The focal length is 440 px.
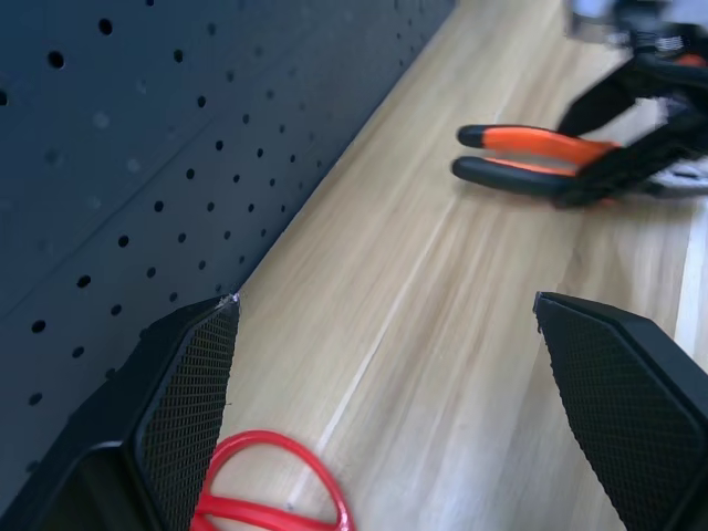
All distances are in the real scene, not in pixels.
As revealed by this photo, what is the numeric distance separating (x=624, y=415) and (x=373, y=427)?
0.16 meters

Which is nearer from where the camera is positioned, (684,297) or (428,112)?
(684,297)

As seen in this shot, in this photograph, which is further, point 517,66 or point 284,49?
point 517,66

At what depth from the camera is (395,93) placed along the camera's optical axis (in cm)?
37.2

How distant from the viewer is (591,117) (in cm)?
28.4

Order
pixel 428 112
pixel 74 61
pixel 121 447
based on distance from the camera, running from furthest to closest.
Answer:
pixel 428 112 → pixel 74 61 → pixel 121 447

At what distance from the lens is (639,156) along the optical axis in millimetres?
213

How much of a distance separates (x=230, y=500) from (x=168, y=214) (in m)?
0.14

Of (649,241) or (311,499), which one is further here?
(649,241)

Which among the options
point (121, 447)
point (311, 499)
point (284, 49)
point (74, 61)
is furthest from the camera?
point (284, 49)

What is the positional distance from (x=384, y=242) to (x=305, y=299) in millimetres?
62

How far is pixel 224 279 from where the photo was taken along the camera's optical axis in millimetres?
260

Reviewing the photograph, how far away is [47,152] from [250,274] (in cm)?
14.4

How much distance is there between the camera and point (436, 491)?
19.6cm

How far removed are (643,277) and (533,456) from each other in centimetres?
11.9

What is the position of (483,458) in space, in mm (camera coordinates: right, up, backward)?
(60, -89, -201)

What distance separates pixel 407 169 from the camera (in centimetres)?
31.7

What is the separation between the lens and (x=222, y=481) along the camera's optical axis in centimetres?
21.7

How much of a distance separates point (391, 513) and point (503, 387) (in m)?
0.08

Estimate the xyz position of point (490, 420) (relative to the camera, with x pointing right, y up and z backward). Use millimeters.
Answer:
(66, -74, -210)

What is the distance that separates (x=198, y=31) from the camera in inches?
7.42

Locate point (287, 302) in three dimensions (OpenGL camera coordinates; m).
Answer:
(-0.041, -0.022, -0.269)

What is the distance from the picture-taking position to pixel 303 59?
0.26m
